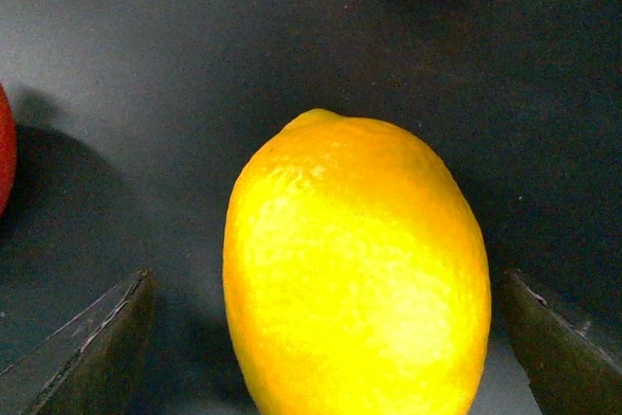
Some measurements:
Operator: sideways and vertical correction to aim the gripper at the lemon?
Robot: Right 0.6 cm, up 1.5 cm.
